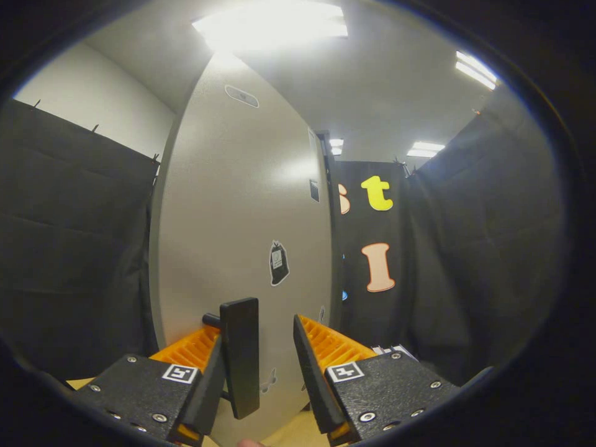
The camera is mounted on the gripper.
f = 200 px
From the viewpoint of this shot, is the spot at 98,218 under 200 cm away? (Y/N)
Y.
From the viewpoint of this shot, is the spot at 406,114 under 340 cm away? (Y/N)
Y.
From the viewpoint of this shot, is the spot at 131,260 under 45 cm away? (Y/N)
N.
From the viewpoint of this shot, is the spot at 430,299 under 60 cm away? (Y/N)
N.
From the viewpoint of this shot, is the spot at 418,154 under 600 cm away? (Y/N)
Y.
